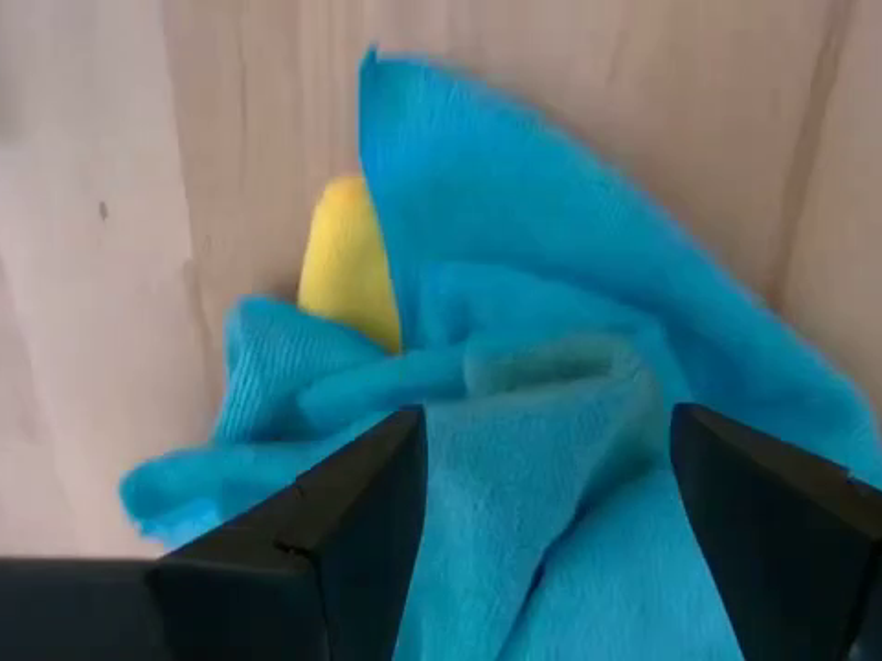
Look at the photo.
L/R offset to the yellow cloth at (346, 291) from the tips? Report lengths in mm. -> left 55 mm
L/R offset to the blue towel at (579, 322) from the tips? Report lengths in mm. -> right 13 mm
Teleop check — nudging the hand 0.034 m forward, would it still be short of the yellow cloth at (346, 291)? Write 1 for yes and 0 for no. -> 1
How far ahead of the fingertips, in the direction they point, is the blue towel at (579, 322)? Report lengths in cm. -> 5.5 cm
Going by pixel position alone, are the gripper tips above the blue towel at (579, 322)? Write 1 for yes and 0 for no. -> 0
